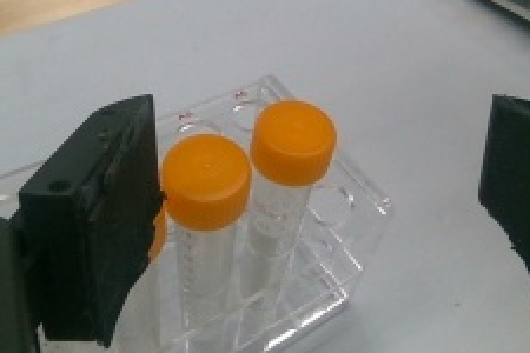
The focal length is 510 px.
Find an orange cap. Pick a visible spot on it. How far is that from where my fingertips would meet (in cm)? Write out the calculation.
Where the fingertips would meet: pixel (313, 131), depth ≈ 11.2 cm
Orange cap: pixel (203, 168), depth ≈ 11.7 cm
Forward = object depth - fingertip depth = 11.7 - 11.2 = 0.5 cm
Right of the fingertips ≈ -2.4 cm
Down from the fingertips ≈ 0.8 cm
Distance = √(forward² + right² + down²) = √(0.5² + (-2.4)² + 0.8²) = 2.6 cm
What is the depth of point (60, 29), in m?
0.337
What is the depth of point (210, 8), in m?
0.369
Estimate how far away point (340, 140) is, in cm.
29.3
